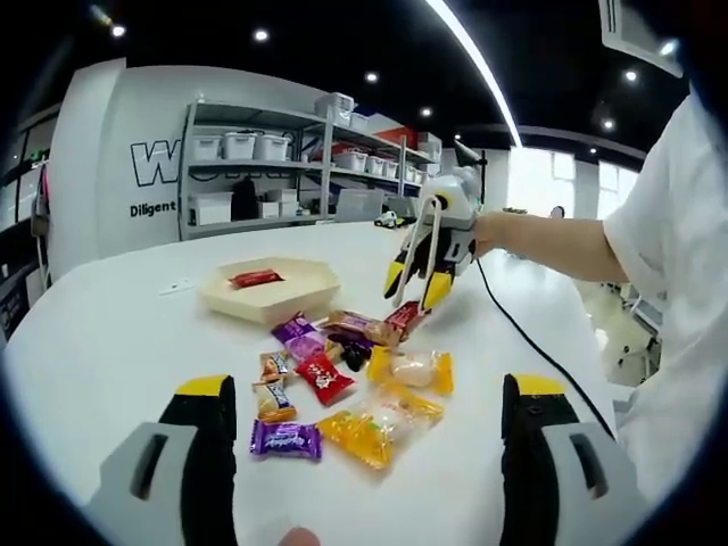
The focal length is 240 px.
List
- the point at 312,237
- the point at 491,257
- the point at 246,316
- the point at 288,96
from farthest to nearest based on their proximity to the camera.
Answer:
1. the point at 288,96
2. the point at 312,237
3. the point at 491,257
4. the point at 246,316

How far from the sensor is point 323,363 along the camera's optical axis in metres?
0.183

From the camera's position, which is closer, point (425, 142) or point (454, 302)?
point (454, 302)

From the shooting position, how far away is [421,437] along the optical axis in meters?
0.128

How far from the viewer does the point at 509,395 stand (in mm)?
83

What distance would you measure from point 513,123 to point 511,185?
1.625m

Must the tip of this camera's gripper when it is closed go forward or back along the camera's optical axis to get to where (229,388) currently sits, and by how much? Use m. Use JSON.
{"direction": "back", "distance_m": 0.037}

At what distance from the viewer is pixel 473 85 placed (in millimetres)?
2547

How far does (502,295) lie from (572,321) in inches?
5.65

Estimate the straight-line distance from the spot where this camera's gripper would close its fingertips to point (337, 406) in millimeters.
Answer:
58

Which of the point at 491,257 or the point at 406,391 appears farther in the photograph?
the point at 491,257

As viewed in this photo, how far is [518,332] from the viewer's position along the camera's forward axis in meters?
0.257

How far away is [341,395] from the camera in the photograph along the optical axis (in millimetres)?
165

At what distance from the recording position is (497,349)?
22.4cm

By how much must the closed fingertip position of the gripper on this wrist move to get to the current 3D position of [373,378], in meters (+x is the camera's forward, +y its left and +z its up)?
(0.050, -0.006, -0.031)

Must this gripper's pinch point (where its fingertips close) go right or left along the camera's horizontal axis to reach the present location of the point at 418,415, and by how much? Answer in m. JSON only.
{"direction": "right", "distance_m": 0.036}

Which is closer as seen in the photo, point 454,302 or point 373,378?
point 373,378

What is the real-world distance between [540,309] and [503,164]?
5.342 m

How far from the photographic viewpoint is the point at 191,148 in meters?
1.410

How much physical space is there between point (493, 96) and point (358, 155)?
2.034 meters

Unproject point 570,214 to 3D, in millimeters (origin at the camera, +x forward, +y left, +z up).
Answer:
(3415, -4026, 1174)

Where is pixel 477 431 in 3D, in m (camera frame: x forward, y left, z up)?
(0.128, -0.075, -0.110)

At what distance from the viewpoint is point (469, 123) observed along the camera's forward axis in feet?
13.108

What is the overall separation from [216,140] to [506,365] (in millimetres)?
2368

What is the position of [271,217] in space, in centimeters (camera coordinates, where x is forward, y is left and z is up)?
(229.3, 100.8, 57.3)

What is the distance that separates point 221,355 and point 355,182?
10.603ft

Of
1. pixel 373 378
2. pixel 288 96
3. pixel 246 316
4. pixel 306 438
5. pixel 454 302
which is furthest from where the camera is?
pixel 288 96
